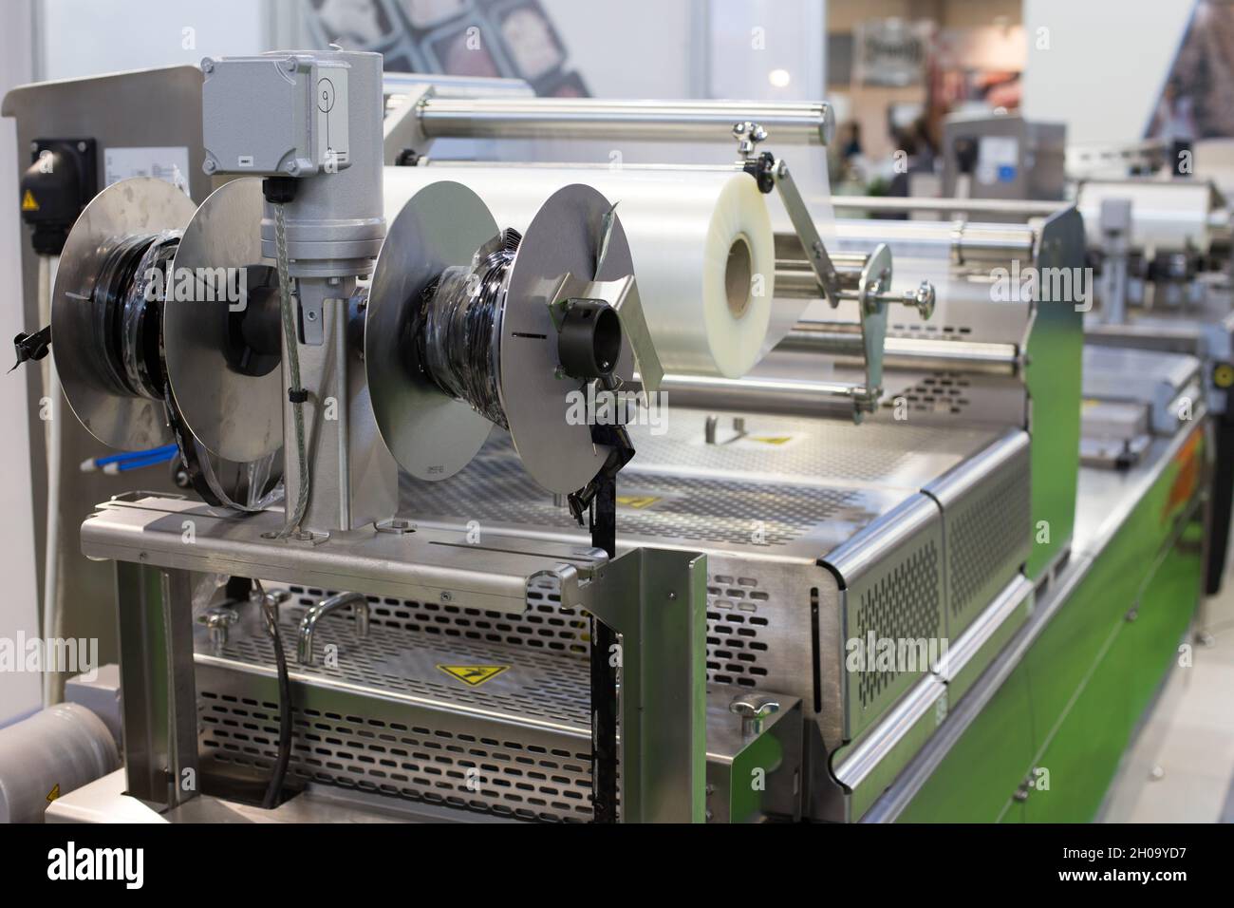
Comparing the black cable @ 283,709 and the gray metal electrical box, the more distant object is the black cable.
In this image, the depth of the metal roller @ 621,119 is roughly 7.2 feet.
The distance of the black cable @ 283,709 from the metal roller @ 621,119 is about 2.4 feet.
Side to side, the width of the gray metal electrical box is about 0.4 feet.
